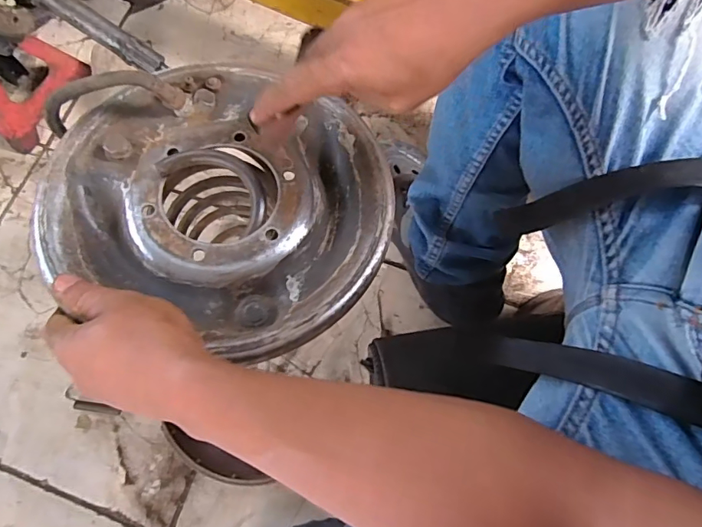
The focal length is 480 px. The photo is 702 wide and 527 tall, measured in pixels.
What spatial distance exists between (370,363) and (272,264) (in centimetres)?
17.6

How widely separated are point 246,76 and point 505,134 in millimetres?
246

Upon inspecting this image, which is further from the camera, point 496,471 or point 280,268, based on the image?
point 280,268

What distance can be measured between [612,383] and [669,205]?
13.2cm

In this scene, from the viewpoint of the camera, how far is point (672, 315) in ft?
1.098

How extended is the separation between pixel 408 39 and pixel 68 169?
28.4 cm

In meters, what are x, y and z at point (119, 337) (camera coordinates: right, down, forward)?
(-0.133, 0.042, 0.272)

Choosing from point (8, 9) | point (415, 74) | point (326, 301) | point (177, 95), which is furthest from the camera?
point (8, 9)

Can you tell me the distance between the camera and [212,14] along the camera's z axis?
30.77 inches

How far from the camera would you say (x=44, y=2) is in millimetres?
452

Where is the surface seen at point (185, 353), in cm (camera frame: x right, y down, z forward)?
(-9.4, 5.0, 27.0)

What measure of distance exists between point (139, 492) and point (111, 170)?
1.355ft

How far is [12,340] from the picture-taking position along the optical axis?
620 millimetres

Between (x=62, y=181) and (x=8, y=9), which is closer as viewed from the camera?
(x=62, y=181)

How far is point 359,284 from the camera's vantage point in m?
0.350

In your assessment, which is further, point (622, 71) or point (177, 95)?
point (177, 95)

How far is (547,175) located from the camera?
0.398 meters

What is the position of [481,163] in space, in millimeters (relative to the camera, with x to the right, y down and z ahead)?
(127, -100, 476)

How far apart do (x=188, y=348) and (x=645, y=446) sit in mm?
269

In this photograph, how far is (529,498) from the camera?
0.214 metres

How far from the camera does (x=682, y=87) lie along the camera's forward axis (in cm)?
34.4

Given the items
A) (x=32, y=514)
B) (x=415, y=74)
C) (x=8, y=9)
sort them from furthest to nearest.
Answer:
(x=32, y=514) > (x=8, y=9) > (x=415, y=74)

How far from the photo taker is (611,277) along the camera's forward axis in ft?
1.171
